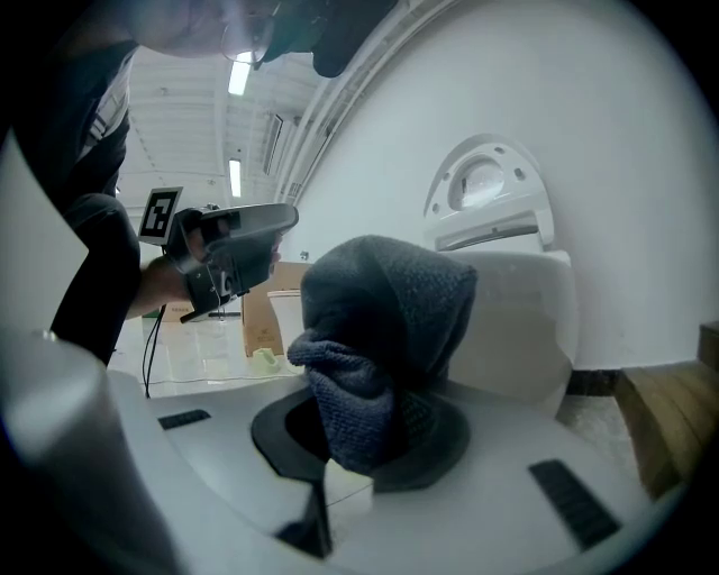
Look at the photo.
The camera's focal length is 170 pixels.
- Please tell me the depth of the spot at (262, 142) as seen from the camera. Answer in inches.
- 68.0 inches.
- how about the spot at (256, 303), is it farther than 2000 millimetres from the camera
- Nope.
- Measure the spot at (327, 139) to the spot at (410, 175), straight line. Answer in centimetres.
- 166.6 centimetres.
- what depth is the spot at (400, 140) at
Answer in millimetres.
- 914 millimetres.
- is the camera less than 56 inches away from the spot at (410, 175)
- Yep.
